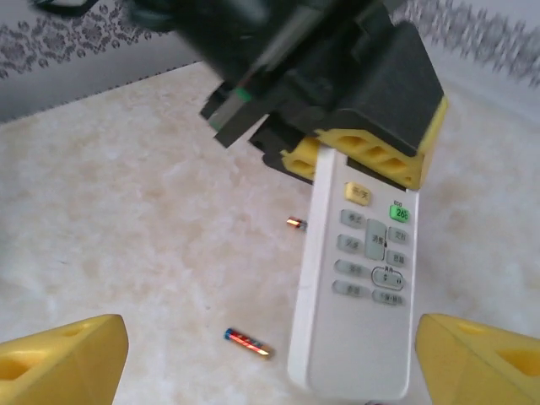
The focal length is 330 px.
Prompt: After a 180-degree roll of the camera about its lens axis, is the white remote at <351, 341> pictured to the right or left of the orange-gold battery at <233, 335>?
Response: left

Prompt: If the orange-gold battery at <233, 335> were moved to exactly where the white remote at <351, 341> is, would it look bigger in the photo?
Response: yes

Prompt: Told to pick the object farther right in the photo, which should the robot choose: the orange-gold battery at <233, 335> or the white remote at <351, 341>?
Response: the white remote

